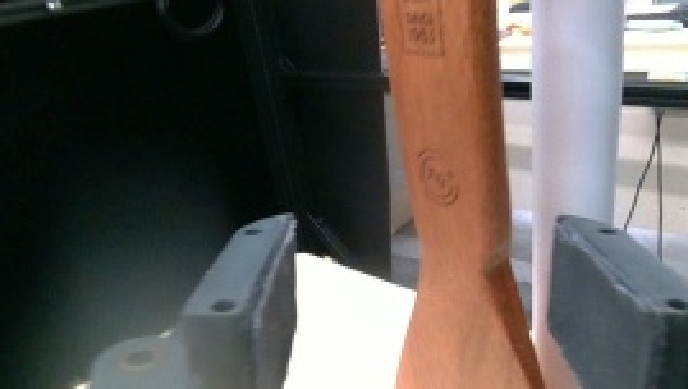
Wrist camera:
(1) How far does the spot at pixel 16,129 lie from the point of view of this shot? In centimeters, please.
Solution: 126.7
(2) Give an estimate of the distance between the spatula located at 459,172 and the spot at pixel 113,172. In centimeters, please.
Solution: 146.2
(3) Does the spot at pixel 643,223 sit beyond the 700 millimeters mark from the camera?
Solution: yes
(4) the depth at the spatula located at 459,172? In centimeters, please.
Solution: 13.2
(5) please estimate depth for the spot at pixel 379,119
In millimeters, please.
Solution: 1414
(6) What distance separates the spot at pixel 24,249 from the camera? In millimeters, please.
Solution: 1306
